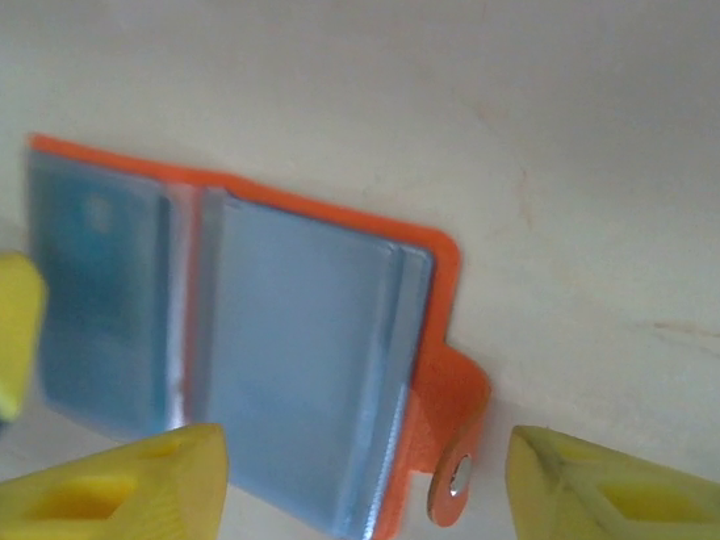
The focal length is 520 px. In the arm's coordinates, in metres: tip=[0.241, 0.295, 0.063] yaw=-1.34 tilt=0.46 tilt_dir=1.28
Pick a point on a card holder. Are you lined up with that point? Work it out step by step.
Card holder: pixel (233, 301)
Where the gripper would land: (438, 354)
Error right in the image ≈ -0.063 m
Error up in the image ≈ 0.008 m
Image right, in the arm's axes = (cos(yaw), sin(yaw)) = (cos(-1.34), sin(-1.34)) = (0.229, -0.973)
Image up, in the arm's axes = (-sin(yaw), cos(yaw)) = (0.973, 0.229)
Move = error right × image right + error up × image up = -0.063 × (0.229, -0.973) + 0.008 × (0.973, 0.229) = (-0.007, 0.063) m
New position = tip + move = (0.241, 0.295) + (-0.007, 0.063) = (0.234, 0.358) m
Distance to move = √((-0.007)² + 0.063²) = 0.063 m
Lined up (within 0.02 m)? 0.063 ≥ 0.02, so no
